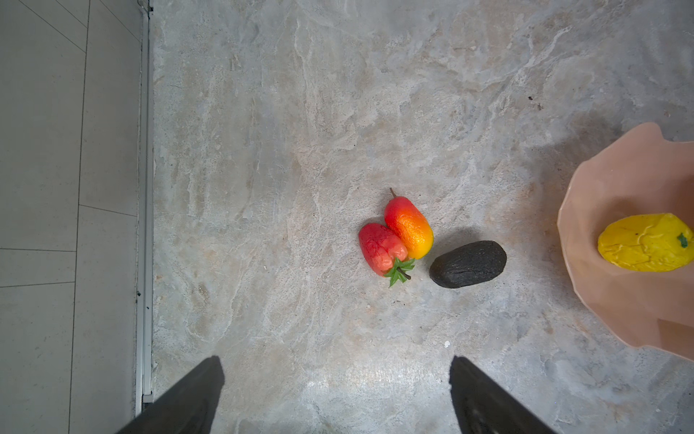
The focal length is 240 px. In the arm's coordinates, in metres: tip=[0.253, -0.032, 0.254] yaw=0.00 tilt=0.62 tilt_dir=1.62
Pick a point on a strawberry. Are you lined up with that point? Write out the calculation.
Strawberry: pixel (384, 250)
Spot straight below the gripper: (343, 291)
Error right in the picture ≈ 0.056 m
Error up in the picture ≈ 0.051 m
Picture right, in the arm's axes = (cos(yaw), sin(yaw)) = (cos(0.00), sin(0.00)) = (1.000, 0.000)
Picture up, in the arm's axes = (-sin(yaw), cos(yaw)) = (0.000, 1.000)
Move = error right · picture right + error up · picture up = 0.056 · (1.000, 0.000) + 0.051 · (0.000, 1.000) = (0.056, 0.051) m
New position = tip + move = (0.253, -0.032) + (0.056, 0.051) = (0.309, 0.019) m
Distance to move = √(0.056² + 0.051²) = 0.076 m
Lined up (within 0.02 m)? 0.076 ≥ 0.02, so no
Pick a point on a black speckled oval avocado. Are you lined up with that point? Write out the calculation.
Black speckled oval avocado: pixel (475, 263)
Spot straight below the gripper: (343, 291)
Error right in the picture ≈ 0.174 m
Error up in the picture ≈ 0.035 m
Picture right, in the arm's axes = (cos(yaw), sin(yaw)) = (cos(0.00), sin(0.00)) = (1.000, 0.000)
Picture up, in the arm's axes = (-sin(yaw), cos(yaw)) = (0.000, 1.000)
Move = error right · picture right + error up · picture up = 0.174 · (1.000, 0.000) + 0.035 · (0.000, 1.000) = (0.174, 0.035) m
New position = tip + move = (0.253, -0.032) + (0.174, 0.035) = (0.427, 0.003) m
Distance to move = √(0.174² + 0.035²) = 0.177 m
Lined up (within 0.02 m)? 0.177 ≥ 0.02, so no
